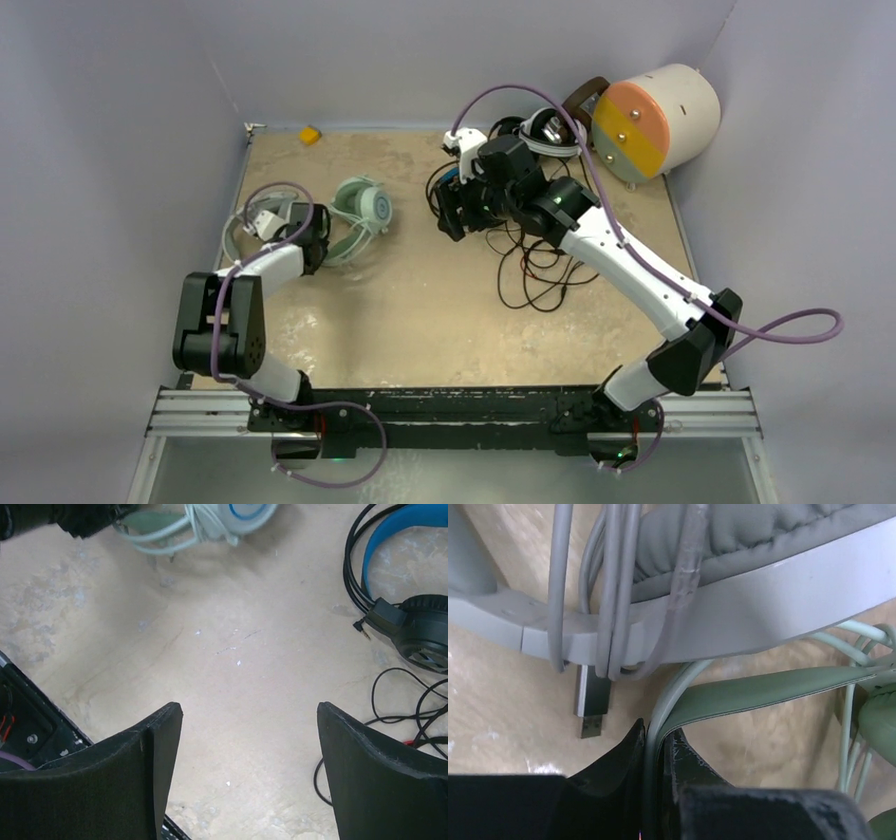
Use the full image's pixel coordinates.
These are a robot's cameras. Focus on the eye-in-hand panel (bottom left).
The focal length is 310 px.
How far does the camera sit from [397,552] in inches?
14.48

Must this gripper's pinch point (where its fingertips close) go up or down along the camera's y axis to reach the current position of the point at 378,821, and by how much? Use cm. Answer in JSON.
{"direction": "down", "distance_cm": 2.1}

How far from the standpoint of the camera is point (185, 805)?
42.9 cm

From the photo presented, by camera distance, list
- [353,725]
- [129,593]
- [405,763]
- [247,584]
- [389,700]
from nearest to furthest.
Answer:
1. [405,763]
2. [353,725]
3. [389,700]
4. [247,584]
5. [129,593]

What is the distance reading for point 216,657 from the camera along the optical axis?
1.385 ft

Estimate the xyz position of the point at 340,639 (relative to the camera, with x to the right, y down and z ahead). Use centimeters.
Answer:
(15.2, -4.1, 38.3)

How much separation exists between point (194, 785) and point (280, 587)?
297mm

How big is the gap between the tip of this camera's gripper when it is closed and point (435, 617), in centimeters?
24.6

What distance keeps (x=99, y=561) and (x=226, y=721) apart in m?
0.30

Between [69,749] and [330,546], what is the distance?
0.47 m

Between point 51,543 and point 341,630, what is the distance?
0.45 m

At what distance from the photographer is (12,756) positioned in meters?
0.47

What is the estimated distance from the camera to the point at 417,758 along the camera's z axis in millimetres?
74

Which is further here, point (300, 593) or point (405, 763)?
point (300, 593)

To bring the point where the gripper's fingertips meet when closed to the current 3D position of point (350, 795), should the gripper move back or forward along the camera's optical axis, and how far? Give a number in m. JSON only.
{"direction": "back", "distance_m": 0.051}

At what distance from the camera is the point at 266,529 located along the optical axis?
0.41 metres

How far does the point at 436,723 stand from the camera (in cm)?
35.2

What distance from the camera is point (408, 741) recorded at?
0.36 m

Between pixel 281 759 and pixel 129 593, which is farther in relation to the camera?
pixel 129 593

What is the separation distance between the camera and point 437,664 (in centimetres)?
31.0

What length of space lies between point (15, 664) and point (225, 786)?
37.4 cm

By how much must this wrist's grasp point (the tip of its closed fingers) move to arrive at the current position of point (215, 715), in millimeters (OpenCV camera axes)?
(-23, 42, 272)

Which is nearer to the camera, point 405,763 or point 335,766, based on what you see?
point 405,763

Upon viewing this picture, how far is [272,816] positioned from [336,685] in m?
0.20

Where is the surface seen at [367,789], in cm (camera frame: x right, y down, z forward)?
(4.1, 3.4, 8.3)

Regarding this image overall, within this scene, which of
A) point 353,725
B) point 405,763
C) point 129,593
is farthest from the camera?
point 129,593

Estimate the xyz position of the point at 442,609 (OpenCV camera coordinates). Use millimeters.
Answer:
(214, -62, 278)
